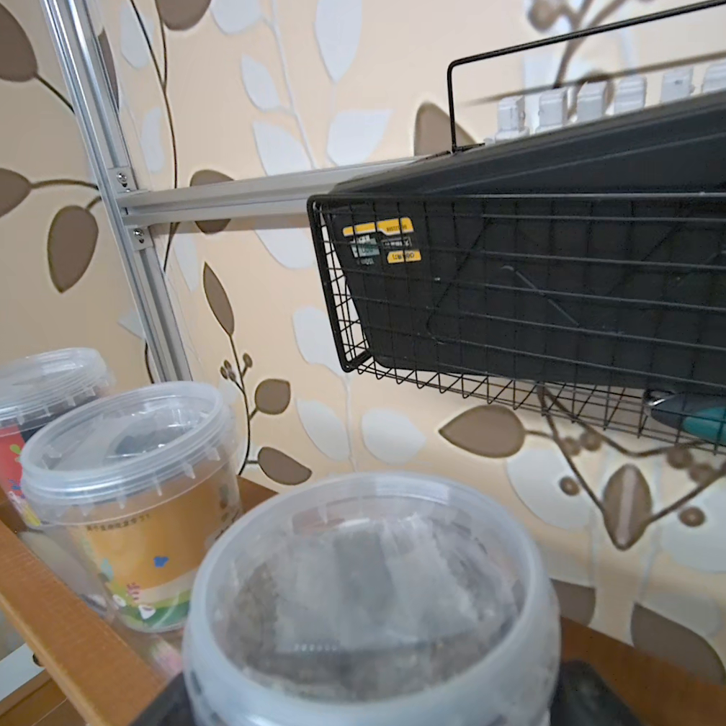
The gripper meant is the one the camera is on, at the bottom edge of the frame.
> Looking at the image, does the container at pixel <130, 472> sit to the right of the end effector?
no
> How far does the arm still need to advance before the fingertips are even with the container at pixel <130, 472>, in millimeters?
62 mm
